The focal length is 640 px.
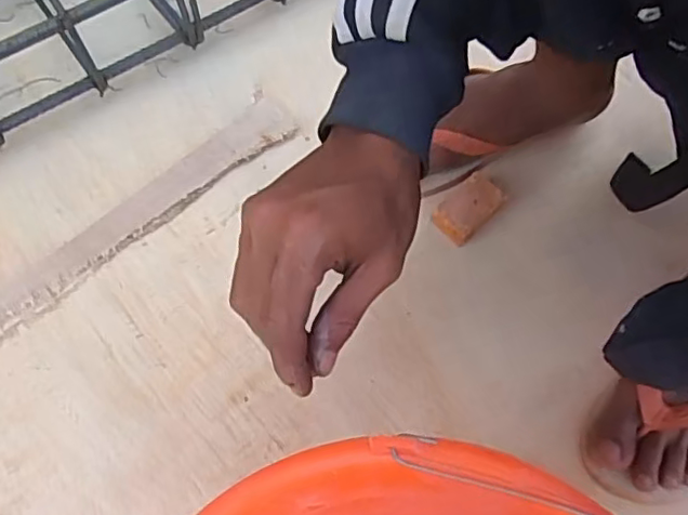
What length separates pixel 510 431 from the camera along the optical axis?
480 mm

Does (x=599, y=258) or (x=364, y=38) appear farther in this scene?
(x=599, y=258)

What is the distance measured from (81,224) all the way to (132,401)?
6.56 inches

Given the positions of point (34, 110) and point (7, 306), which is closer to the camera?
point (7, 306)

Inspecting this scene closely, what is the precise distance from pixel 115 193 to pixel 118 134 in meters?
0.062

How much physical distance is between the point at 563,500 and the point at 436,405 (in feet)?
0.796

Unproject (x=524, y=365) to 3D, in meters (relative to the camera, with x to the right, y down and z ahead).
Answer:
(0.141, 0.084, 0.502)

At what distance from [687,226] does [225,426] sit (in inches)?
16.05

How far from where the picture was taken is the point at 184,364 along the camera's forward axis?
49.9 cm

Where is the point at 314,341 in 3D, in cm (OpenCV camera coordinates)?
(-1.4, 3.9, 29.6)

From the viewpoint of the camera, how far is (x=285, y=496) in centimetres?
29.0

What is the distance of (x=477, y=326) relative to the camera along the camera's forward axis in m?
0.517

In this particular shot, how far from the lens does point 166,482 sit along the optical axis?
1.516ft

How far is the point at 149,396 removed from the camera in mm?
486

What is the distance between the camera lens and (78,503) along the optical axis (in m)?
0.451

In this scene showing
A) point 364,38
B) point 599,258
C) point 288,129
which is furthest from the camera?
point 288,129

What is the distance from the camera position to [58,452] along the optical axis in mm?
465

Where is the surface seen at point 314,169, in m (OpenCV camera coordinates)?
(-0.014, -0.041, 0.296)

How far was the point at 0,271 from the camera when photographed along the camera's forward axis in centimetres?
53.1

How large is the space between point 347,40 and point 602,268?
0.313m

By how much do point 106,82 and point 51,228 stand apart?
150 mm

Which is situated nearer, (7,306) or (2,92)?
(7,306)

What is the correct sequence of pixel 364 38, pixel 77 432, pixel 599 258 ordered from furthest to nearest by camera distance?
pixel 599 258
pixel 77 432
pixel 364 38
